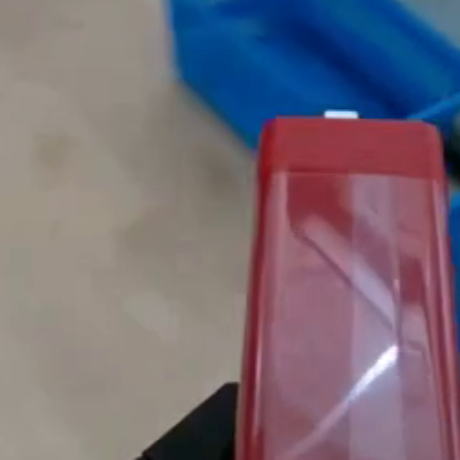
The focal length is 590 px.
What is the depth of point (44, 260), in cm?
25.4
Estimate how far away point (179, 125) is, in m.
0.325
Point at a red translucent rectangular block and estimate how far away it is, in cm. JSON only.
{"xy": [353, 318], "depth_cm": 7.0}
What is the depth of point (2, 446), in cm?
20.1
